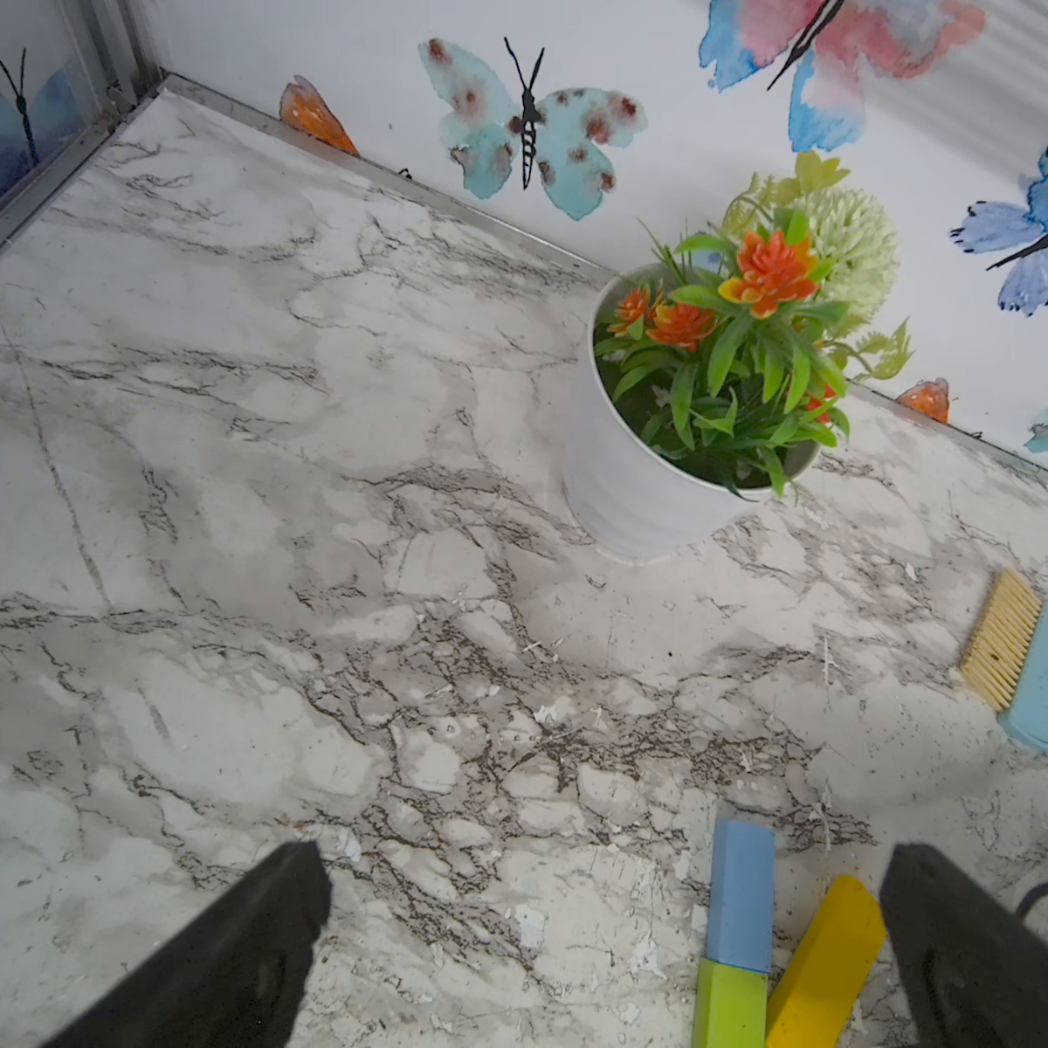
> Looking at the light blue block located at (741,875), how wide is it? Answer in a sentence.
The light blue block located at (741,875) is approximately 0.032 metres in width.
